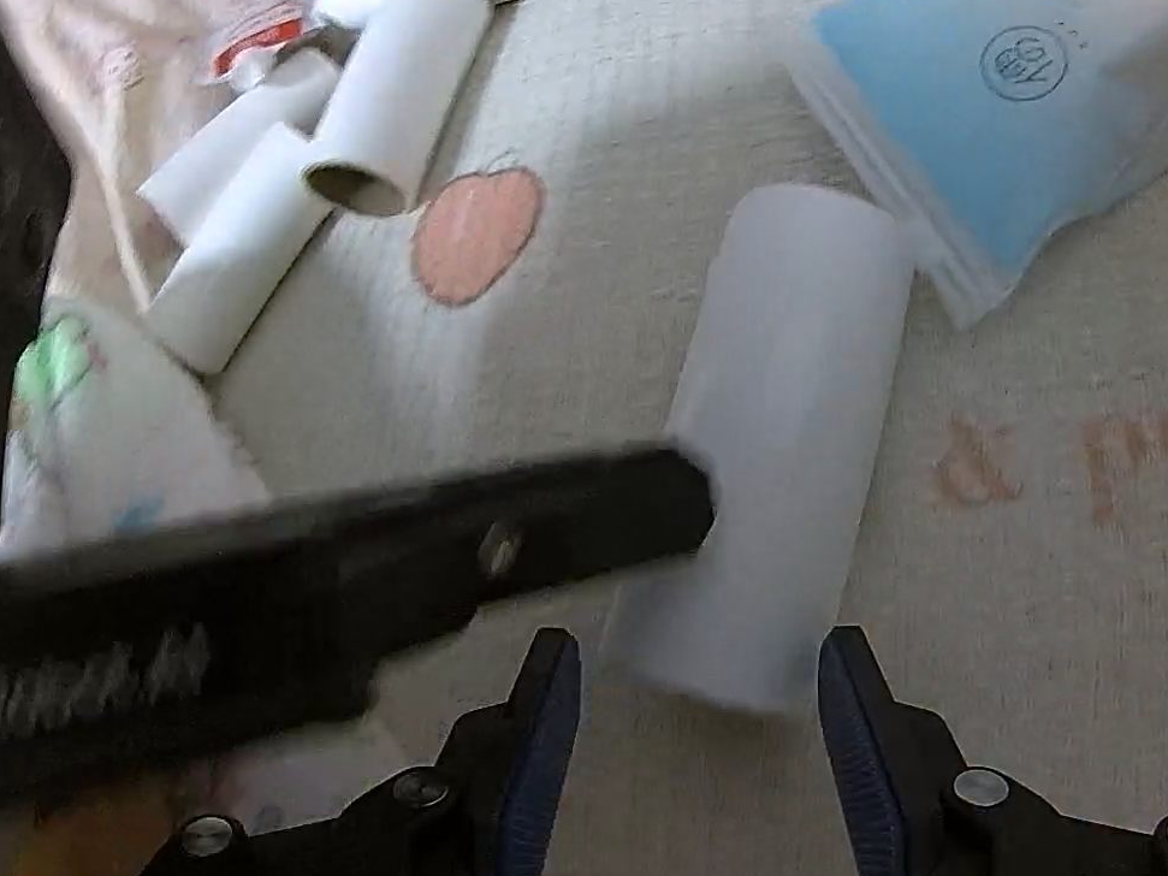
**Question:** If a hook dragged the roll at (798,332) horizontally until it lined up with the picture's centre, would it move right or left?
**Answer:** left

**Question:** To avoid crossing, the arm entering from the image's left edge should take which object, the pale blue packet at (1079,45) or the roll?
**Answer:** the roll

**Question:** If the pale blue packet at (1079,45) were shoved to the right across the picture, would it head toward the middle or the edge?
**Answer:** the edge

